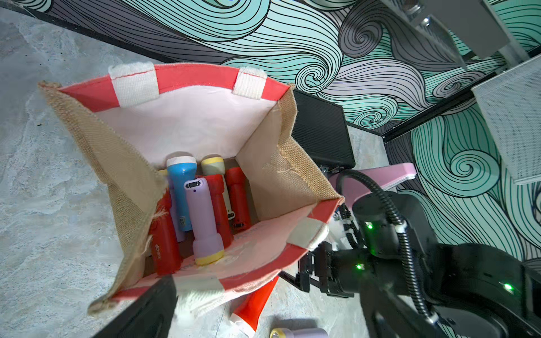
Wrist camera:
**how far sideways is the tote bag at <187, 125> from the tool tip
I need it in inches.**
Should be 4.7 inches to the left.

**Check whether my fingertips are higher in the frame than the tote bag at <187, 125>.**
No.

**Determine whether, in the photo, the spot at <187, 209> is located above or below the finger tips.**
The spot at <187, 209> appears above the finger tips in the photo.

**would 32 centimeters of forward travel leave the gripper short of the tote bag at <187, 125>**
no

